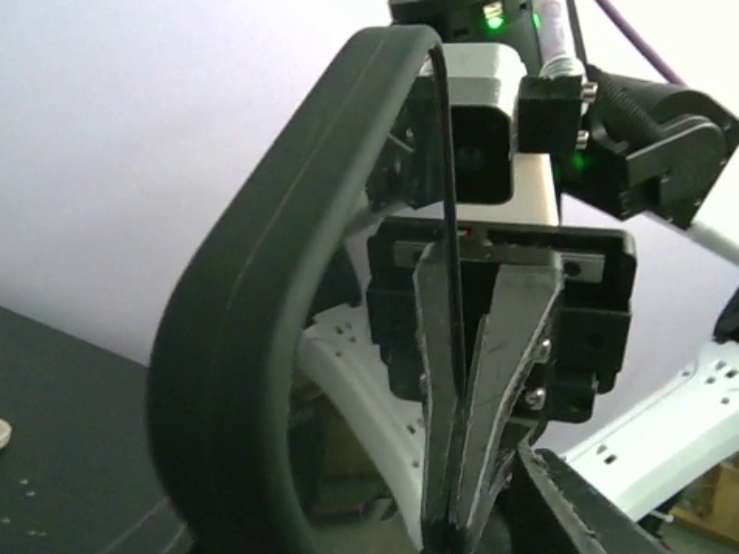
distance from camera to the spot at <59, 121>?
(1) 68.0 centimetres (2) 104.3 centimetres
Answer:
1
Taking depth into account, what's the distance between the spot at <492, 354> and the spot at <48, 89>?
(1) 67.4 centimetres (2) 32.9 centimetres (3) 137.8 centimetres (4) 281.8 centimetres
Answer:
1
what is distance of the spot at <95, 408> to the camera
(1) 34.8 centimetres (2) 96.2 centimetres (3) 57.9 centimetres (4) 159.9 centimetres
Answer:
3
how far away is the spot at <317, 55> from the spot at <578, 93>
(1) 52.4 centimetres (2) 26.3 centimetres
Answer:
1
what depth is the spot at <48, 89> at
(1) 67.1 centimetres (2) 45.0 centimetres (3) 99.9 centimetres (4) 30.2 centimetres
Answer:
1
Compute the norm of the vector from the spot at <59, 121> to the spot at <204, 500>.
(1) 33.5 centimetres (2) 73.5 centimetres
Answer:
2
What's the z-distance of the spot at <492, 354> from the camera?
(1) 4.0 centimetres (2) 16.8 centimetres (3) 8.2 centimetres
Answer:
2
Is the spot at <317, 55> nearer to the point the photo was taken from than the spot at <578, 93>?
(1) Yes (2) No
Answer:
2
